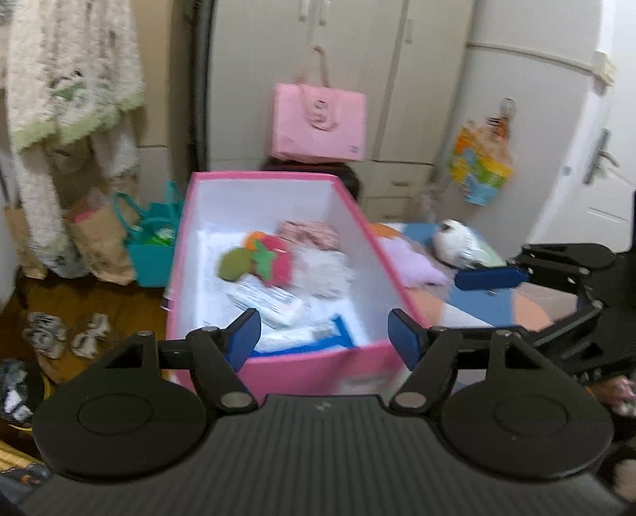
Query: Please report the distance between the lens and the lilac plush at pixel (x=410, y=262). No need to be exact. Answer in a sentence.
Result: It's roughly 407 mm from the lens.
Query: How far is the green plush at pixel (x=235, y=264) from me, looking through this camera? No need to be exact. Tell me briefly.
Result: 357 mm from the camera.
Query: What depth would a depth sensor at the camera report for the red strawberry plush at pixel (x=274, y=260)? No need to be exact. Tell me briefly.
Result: 338 mm from the camera.
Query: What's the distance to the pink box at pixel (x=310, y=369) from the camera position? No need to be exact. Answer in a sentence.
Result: It's roughly 204 mm from the lens.
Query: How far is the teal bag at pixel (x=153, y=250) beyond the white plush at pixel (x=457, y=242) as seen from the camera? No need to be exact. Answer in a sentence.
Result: It's 395 mm deeper.
